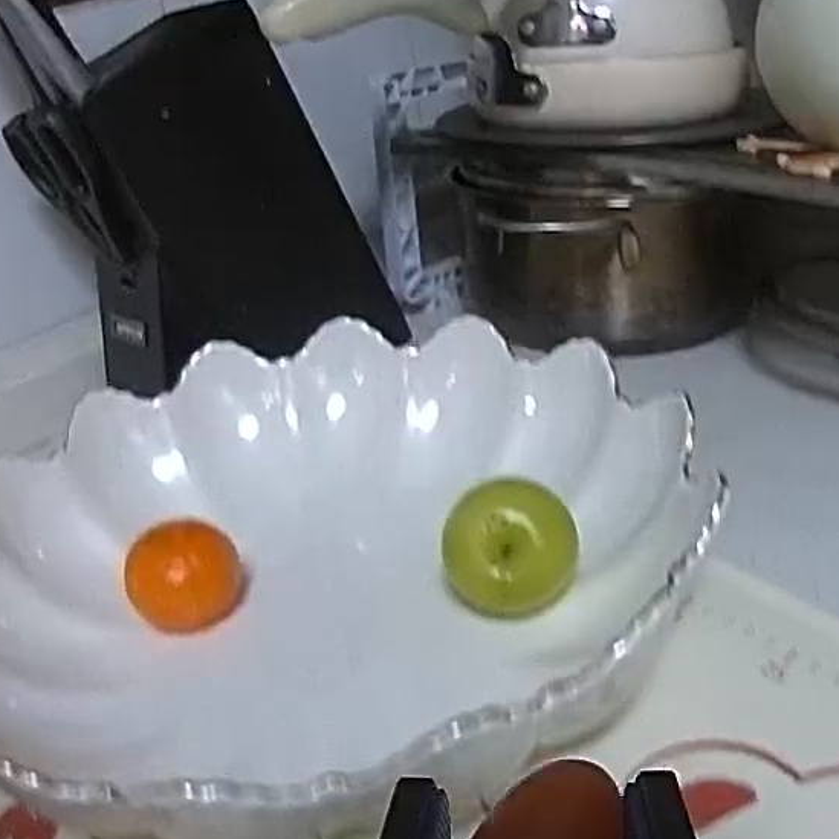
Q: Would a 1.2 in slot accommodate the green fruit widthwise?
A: No.
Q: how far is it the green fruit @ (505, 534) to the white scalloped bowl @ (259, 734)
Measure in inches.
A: 4.2 in.
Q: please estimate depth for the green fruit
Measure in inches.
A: 12.7 in.
